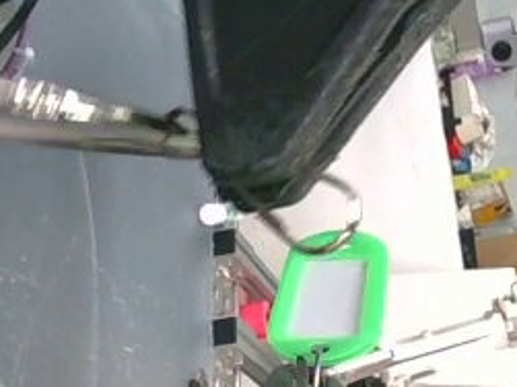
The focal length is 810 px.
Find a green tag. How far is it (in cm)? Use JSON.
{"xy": [326, 309], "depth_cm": 15.4}
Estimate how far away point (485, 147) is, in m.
2.472
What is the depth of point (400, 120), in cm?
249.4
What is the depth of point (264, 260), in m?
0.946
